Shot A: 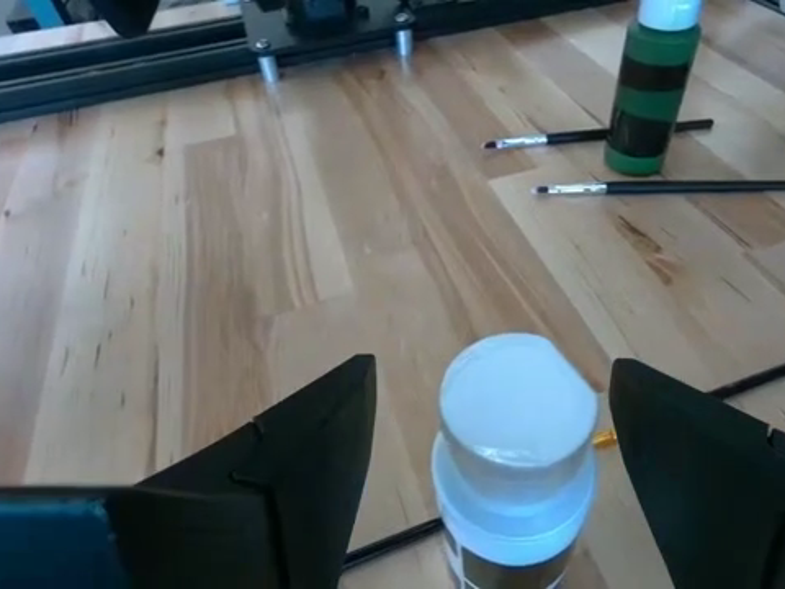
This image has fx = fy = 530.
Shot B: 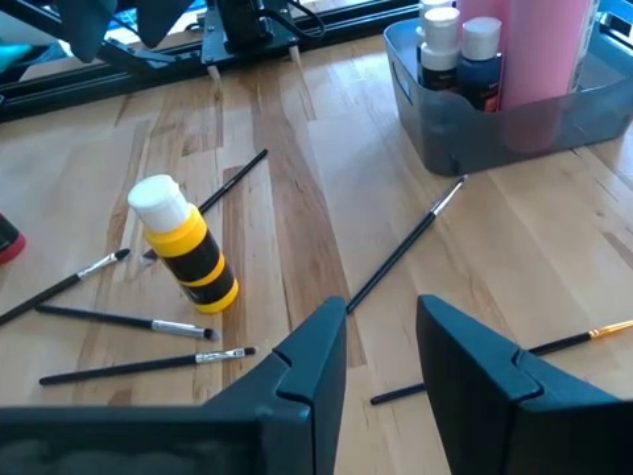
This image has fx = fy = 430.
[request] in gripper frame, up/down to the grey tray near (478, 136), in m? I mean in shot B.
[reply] 0.014 m up
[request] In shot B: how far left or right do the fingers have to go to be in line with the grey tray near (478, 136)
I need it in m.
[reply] 0.087 m to the right
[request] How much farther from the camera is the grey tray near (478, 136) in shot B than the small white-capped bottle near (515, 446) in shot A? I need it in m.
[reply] 0.238 m
